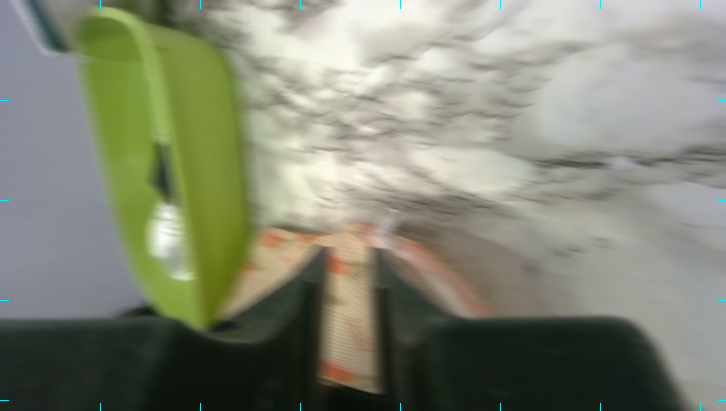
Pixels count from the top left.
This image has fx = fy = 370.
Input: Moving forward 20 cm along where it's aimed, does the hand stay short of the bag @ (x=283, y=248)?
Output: nope
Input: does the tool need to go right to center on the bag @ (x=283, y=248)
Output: nope
